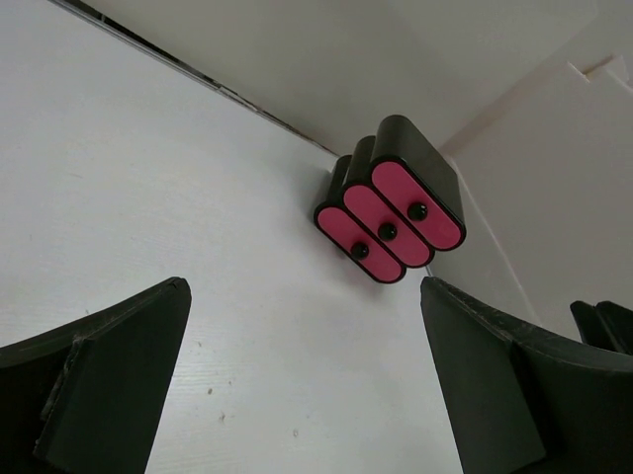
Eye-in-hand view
[request] From this vantage point, how far off is the surface at (336, 199) in millimetres? Number only.
[reply] 603
[request] For this image, determine the depth of the surface at (262, 410). I need it in millimetres. Number only.
[reply] 389
[request] What's the depth of the surface at (308, 430) in this frame in millimetres? Number only.
[reply] 414
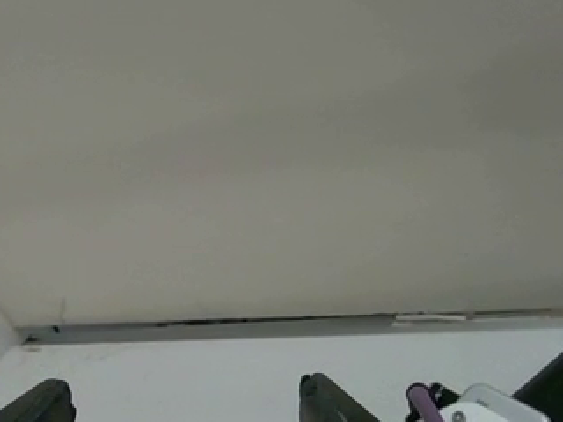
[request] From this vantage point, how far off is the surface at (183, 294) in millimetres? Number only.
[reply] 924
[request] For this image, determine the depth of the surface at (30, 338). I need it in millimetres. Number only.
[reply] 1045
[request] What's the depth of the surface at (51, 46) in this frame in millimetres? Number only.
[reply] 757
